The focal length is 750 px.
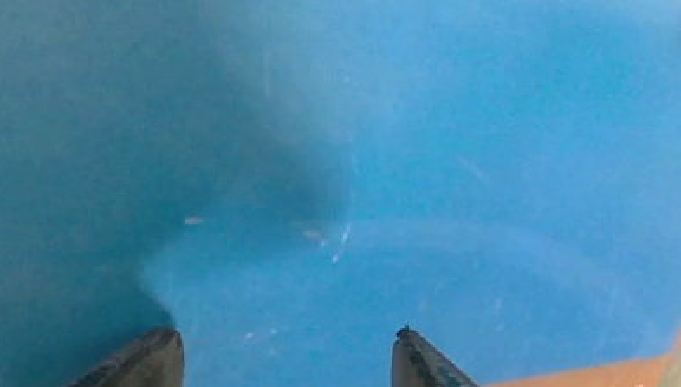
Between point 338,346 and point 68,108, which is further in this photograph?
point 338,346

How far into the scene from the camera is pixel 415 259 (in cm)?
18.9

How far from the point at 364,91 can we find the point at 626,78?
9.9 centimetres

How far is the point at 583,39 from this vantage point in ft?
0.66

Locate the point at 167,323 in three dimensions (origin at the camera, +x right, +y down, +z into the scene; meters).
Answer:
(-0.035, 0.026, 0.148)

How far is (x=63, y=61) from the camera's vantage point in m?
0.12

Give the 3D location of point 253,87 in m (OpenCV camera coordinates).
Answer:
(-0.016, -0.019, 0.141)

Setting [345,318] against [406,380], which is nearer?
[406,380]

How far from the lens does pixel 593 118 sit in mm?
217

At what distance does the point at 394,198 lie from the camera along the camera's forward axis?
17.6 centimetres

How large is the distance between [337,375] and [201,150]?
0.252 ft

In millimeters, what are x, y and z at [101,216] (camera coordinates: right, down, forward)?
(-42, 4, 130)

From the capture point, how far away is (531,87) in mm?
194

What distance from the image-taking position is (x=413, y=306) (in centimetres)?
19.6

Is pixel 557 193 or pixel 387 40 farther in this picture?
pixel 557 193

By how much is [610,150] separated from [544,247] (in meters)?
0.04

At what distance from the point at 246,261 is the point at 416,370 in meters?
0.05

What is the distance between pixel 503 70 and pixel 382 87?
0.127ft

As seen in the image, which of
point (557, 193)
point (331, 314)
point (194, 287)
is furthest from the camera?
point (557, 193)

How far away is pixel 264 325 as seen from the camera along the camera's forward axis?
0.17m

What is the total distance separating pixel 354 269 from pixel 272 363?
0.03 metres

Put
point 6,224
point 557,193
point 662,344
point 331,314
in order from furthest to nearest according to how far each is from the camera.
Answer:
point 662,344 → point 557,193 → point 331,314 → point 6,224

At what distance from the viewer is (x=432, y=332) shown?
0.21 meters
